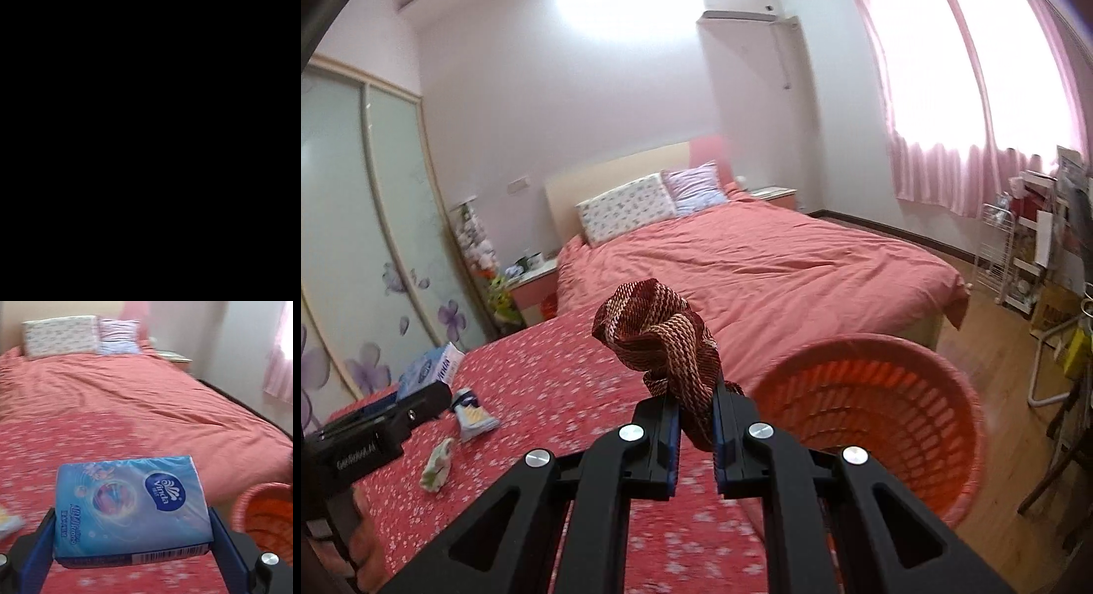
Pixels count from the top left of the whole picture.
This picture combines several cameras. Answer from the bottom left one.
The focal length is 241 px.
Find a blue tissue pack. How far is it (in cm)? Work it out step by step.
Pixel: (131, 507)
Opposite edges: (55, 517), (207, 506)
Size in pixels = √((207 - 55)² + (517 - 506)²) = 152 px
Actual size ≈ 6.9 cm
Distance from the camera = focal length · actual size / size in pixels = 241 · 6.9 / 152 = 10.9 cm
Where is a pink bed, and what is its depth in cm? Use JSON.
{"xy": [136, 393], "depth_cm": 133.1}
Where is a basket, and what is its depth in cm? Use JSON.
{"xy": [273, 522], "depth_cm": 43.9}
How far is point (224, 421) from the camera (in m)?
1.187
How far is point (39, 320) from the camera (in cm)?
164.7
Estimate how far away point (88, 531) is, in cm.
9.7
